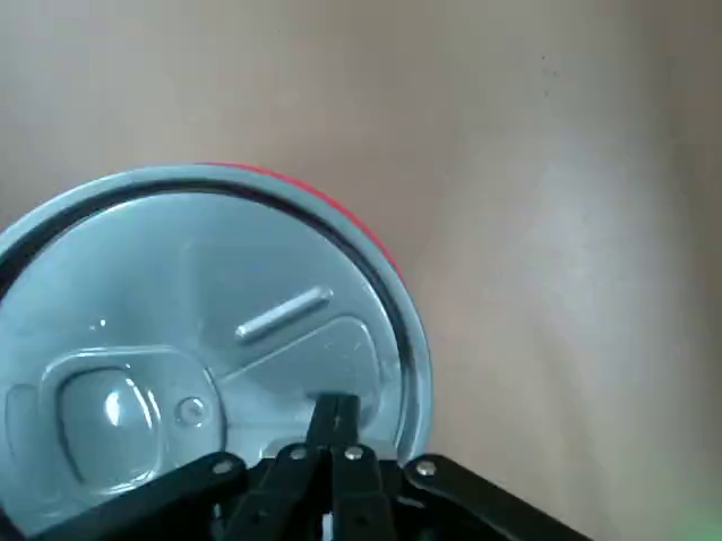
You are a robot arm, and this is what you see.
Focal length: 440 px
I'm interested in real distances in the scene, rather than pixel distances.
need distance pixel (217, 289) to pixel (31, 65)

approx. 29.5 cm

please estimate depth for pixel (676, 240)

approx. 40.1 cm

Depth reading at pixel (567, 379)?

approx. 39.4 cm

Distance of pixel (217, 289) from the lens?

approx. 15.6 cm

